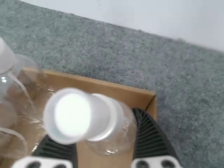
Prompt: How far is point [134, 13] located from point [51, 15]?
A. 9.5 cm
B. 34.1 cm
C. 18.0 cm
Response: C

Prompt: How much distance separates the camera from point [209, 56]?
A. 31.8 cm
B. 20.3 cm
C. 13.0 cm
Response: A

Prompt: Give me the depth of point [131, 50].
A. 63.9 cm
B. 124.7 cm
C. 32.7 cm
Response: C

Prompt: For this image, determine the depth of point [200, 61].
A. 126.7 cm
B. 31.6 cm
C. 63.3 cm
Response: B

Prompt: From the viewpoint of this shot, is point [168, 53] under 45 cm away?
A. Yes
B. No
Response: A

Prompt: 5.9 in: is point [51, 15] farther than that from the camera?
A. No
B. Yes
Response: B

